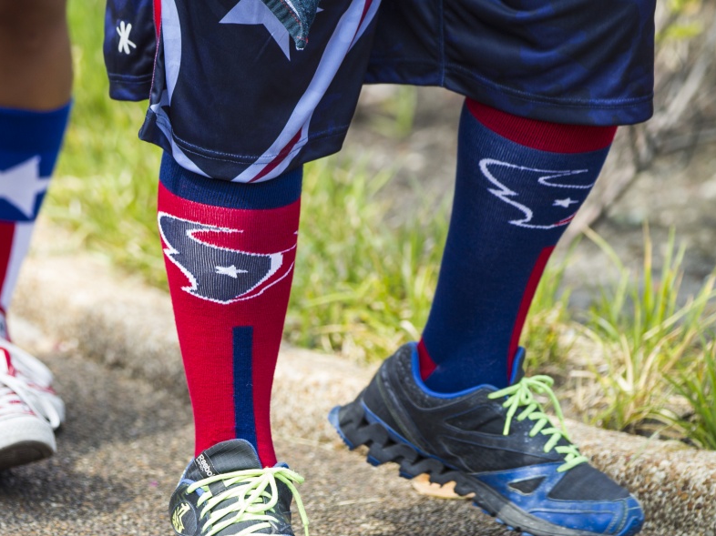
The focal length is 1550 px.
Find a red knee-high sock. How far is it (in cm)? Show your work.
Pixel: (229, 295)
Edge pixels: (226, 183), (265, 465)
Span in the image = √((265 - 226)² + (465 - 183)²) = 285 px
Actual span ≈ 23.8 cm
Depth = focal length × actual span / span in the image = 1550 × 23.8 / 285 = 129.4 cm
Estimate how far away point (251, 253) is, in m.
1.276
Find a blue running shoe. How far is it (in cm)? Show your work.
Pixel: (491, 452)
Edge pixels: (363, 390), (642, 522)
Span in the image = √((642 - 363)² + (522 - 390)²) = 309 px
Actual span ≈ 28.1 cm
Depth = focal length × actual span / span in the image = 1550 × 28.1 / 309 = 141.0 cm
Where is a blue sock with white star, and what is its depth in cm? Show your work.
Pixel: (502, 239)
Edge pixels: (448, 390), (544, 122)
Span in the image = √((544 - 448)² + (390 - 122)²) = 285 px
Actual span ≈ 25.2 cm
Depth = focal length × actual span / span in the image = 1550 × 25.2 / 285 = 137.1 cm
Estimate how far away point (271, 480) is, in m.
1.316
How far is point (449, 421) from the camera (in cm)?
142.5
